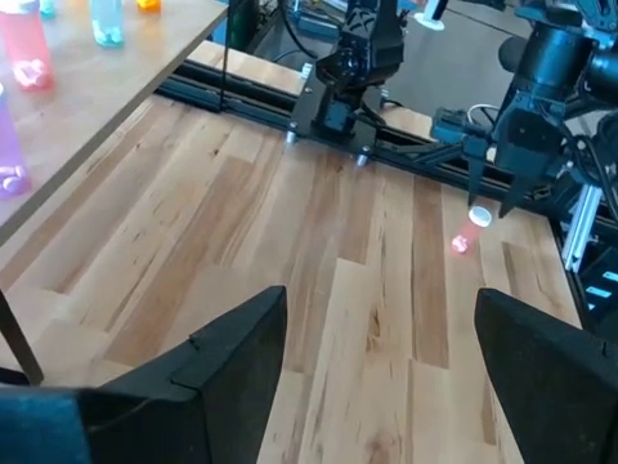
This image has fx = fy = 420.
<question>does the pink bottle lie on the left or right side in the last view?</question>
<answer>left</answer>
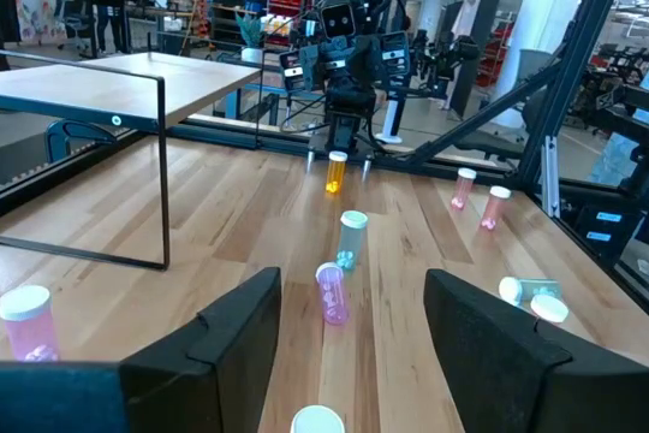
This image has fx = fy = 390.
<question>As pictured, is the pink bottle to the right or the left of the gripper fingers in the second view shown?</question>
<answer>left</answer>
